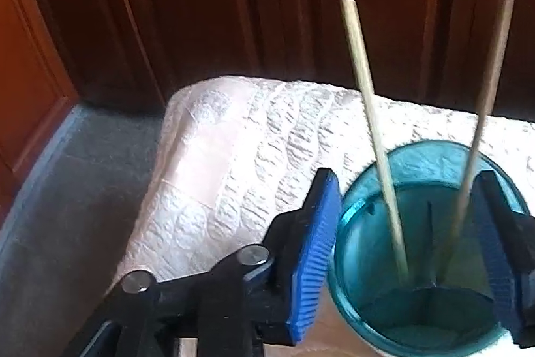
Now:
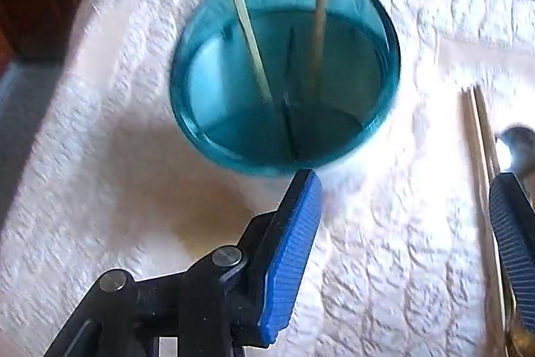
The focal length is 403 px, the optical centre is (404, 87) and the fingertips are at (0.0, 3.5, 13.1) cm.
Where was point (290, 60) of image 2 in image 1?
[430, 236]
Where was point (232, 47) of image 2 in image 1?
[374, 220]
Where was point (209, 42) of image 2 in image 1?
[358, 218]
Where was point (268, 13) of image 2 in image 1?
[410, 187]
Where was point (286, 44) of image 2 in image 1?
[425, 219]
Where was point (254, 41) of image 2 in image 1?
[397, 215]
